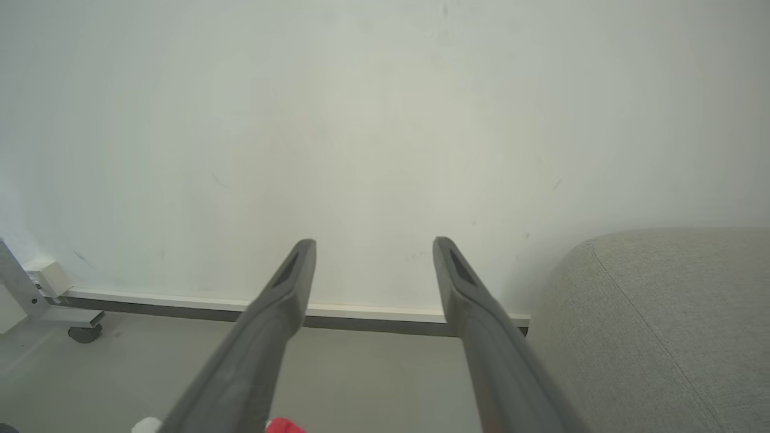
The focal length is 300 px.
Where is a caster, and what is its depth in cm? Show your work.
Position in the image: (84, 335)
Endpoints: (69, 336), (100, 332)
Size in the image = √((100 − 69)² + (336 − 332)²) = 31 px
Actual size ≈ 6.6 cm
Distance from the camera = focal length × actual size ÷ size in the image = 300 × 6.6 ÷ 31 = 63.9 cm
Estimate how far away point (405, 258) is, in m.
0.55
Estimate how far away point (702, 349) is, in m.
0.21
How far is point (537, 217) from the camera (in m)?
0.47
